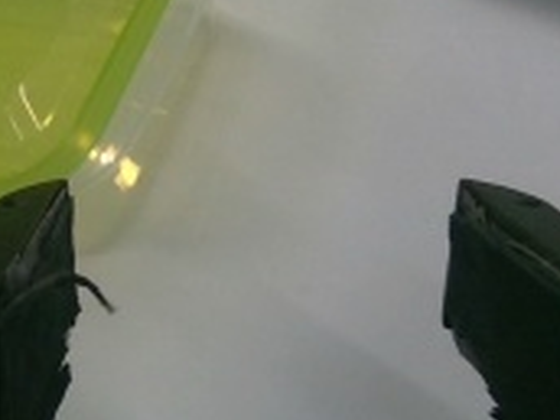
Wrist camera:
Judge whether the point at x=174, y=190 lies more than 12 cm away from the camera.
yes
